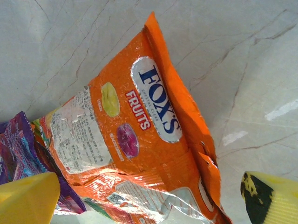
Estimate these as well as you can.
- Give the distance from the end effector fingertips to the orange packet at [139, 140].
- ~22 millimetres
